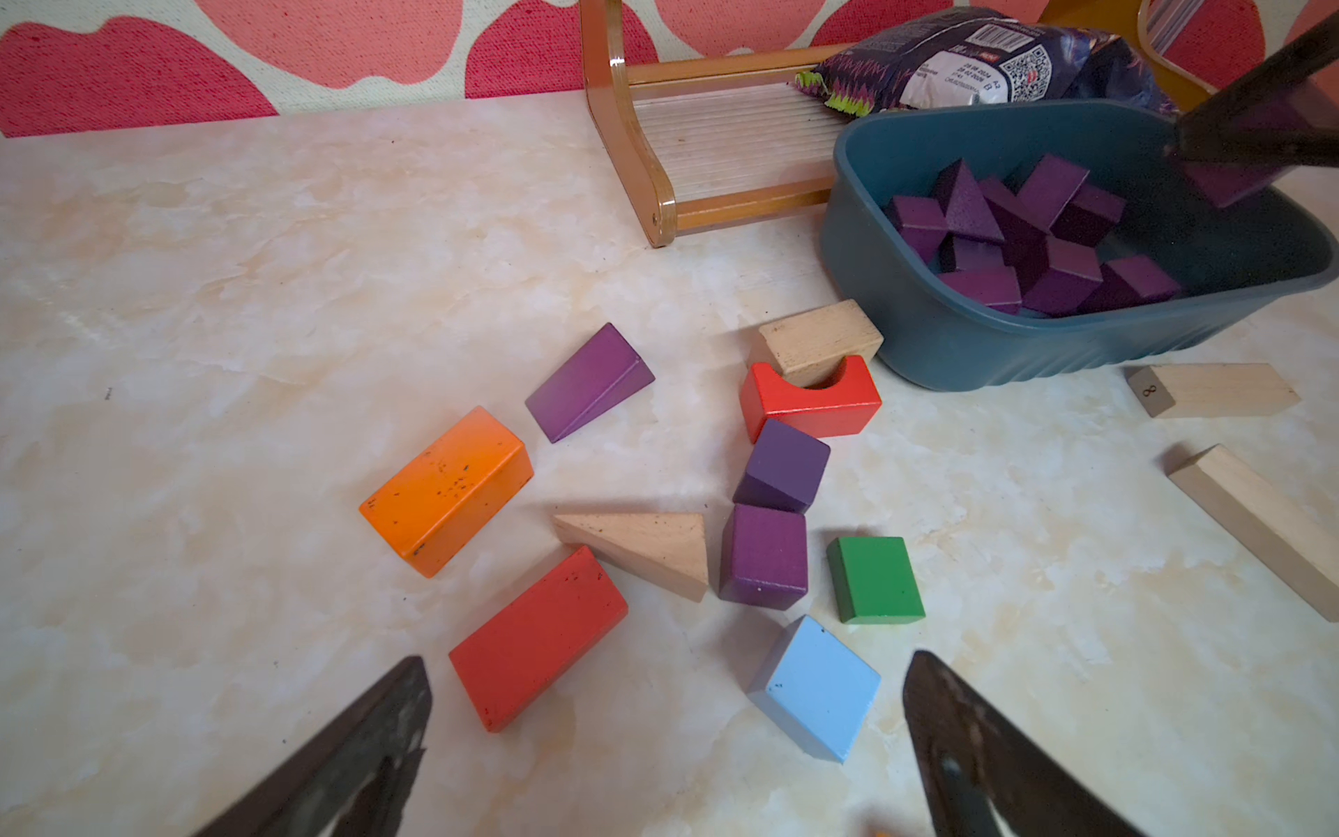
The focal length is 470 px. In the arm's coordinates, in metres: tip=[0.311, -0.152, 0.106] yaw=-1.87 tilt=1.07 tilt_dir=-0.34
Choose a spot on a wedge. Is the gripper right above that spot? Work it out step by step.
Wedge: at (588, 380)
Going straight down, the gripper lands at: (646, 707)
Error right in the picture ≈ -0.030 m
Error up in the picture ≈ 0.129 m
Picture right, in the arm's axes = (cos(yaw), sin(yaw)) = (cos(-1.87), sin(-1.87)) = (-0.295, -0.956)
Picture up, in the arm's axes = (-sin(yaw), cos(yaw)) = (0.956, -0.295)
Move = error right * picture right + error up * picture up = -0.030 * (-0.295, -0.956) + 0.129 * (0.956, -0.295) = (0.132, -0.009) m
Goal = tip + move = (0.311, -0.152) + (0.132, -0.009) = (0.443, -0.161) m
Distance to move = sqrt(0.132^2 + (-0.009)^2) = 0.132 m
Lined up (within 0.02 m)? 0.132 >= 0.02, so no
